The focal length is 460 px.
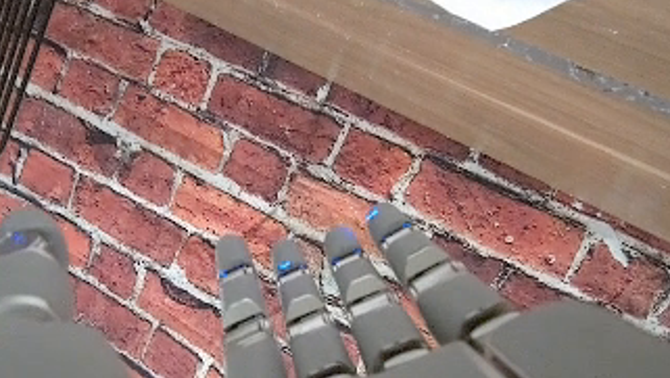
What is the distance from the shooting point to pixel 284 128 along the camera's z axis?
61.5cm

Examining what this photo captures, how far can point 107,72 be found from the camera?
665mm

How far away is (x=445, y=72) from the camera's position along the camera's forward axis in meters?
0.411

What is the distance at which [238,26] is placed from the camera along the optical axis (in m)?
0.586

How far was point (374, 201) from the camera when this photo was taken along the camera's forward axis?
58.4 centimetres

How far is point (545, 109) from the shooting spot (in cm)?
38.1

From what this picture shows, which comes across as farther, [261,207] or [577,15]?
[261,207]

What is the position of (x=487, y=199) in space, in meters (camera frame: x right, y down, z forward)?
(0.168, 0.015, 0.564)

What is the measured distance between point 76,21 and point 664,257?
0.791m

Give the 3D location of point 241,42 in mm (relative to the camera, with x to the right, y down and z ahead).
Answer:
(-129, -174, 637)

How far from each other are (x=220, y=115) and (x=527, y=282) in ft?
1.388

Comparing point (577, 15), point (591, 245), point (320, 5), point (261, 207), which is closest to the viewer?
point (577, 15)

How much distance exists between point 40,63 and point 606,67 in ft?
2.333

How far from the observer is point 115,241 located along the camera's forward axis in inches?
25.32

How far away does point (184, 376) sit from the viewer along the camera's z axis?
0.604 m

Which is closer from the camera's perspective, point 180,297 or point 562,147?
point 562,147

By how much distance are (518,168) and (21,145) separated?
0.686 meters

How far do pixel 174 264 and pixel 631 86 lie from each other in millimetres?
530

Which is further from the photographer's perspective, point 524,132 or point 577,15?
point 524,132

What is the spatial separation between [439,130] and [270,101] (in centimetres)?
21.4

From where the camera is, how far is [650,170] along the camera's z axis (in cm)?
38.6

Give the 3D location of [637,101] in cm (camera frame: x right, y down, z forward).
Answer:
(17.2, -4.3, 31.0)

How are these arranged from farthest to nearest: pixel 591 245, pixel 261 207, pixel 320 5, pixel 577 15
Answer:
pixel 261 207 → pixel 591 245 → pixel 320 5 → pixel 577 15
